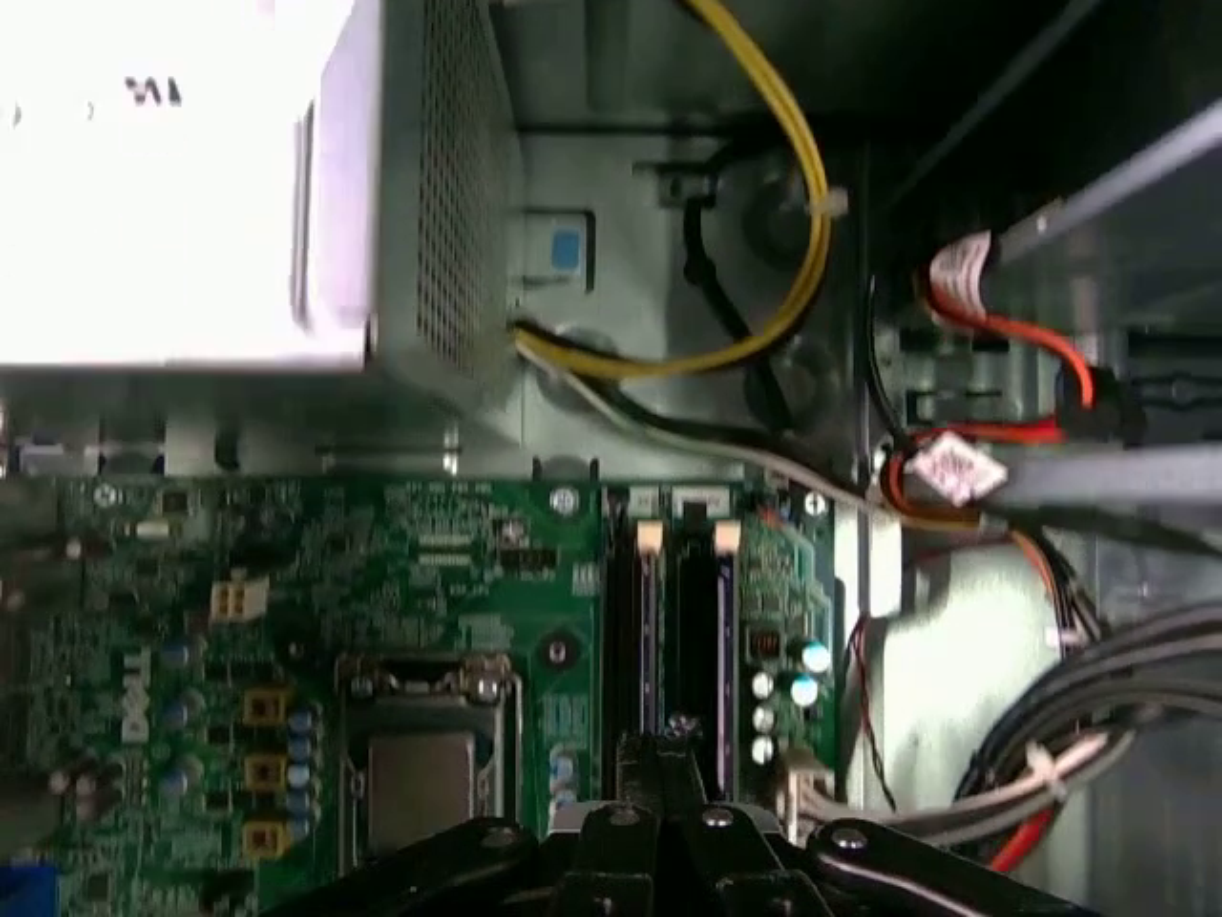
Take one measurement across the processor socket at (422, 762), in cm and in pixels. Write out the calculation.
True size ≈ 4.8 cm
Edge pixels: (347, 764), (517, 761)
Size in pixels = sqrt((517 - 347)^2 + (764 - 761)^2) = 170 px
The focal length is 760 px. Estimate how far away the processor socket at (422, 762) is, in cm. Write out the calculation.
Distance from the camera = focal length * true size / size in pixels = 760 * 4.8 / 170 = 21.5 cm
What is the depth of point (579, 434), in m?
0.232
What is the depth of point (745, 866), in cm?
9.3
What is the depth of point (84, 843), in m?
0.214
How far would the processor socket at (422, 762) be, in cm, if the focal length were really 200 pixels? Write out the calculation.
Distance from the camera = focal length * true size / size in pixels = 200 * 4.8 / 170 = 5.6 cm
